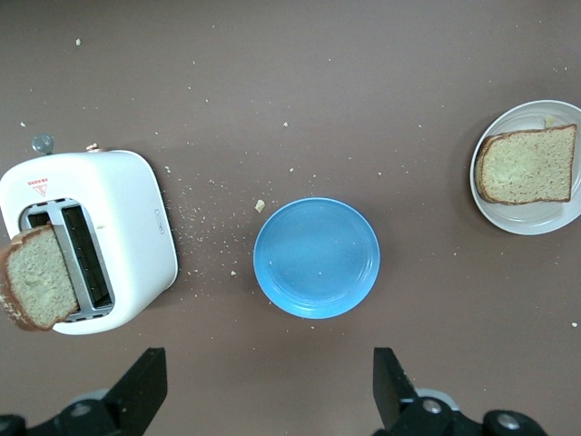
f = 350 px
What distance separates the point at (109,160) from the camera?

Somewhere near 443 millimetres.

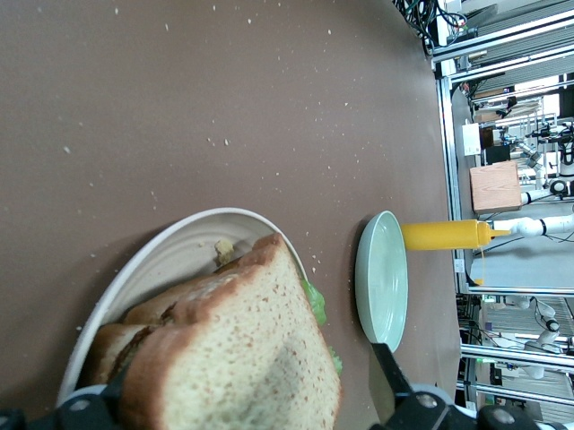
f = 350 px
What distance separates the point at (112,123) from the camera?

Somewhere near 174 millimetres.

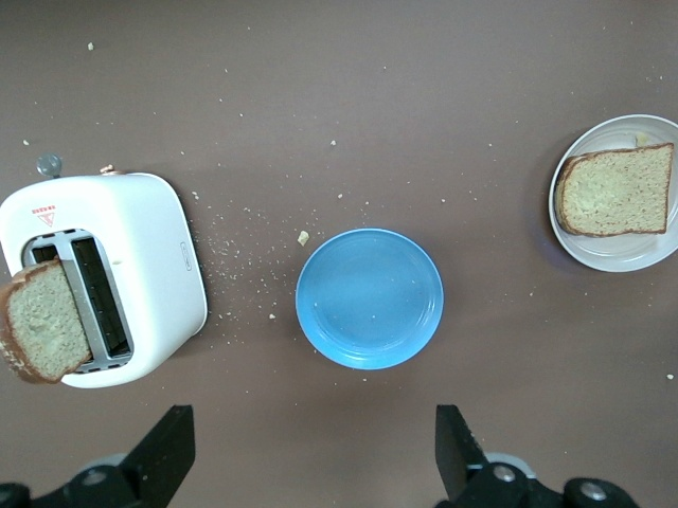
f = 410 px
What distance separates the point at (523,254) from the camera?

Somewhere near 556 millimetres.

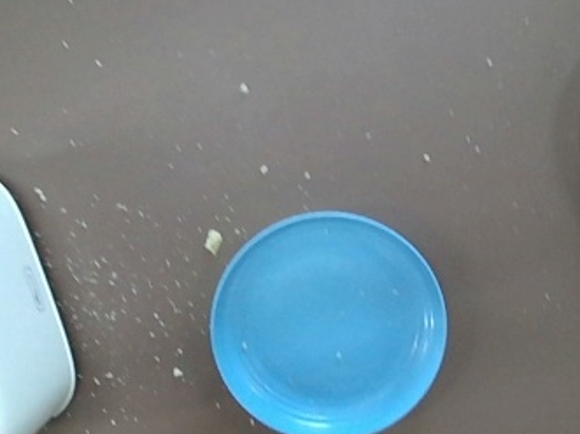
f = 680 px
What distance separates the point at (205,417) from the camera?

Somewhere near 596 millimetres.

